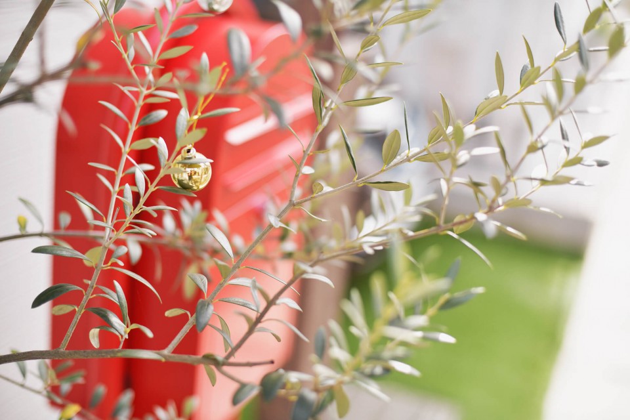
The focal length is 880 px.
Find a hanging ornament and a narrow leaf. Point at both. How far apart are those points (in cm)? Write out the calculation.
Hanging ornament: pixel (191, 170), depth ≈ 75.3 cm
Narrow leaf: pixel (407, 17), depth ≈ 70.8 cm
Gap in the image plane ≈ 21.6 cm
Depth gap = 75.3 − 70.8 = 4.5 cm
Total distance = √(gap in the image plane² + depth gap²) = √(21.6² + 4.5²) = 22.1 cm
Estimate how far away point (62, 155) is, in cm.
99.5
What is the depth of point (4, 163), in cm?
97.7
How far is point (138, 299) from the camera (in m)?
1.00
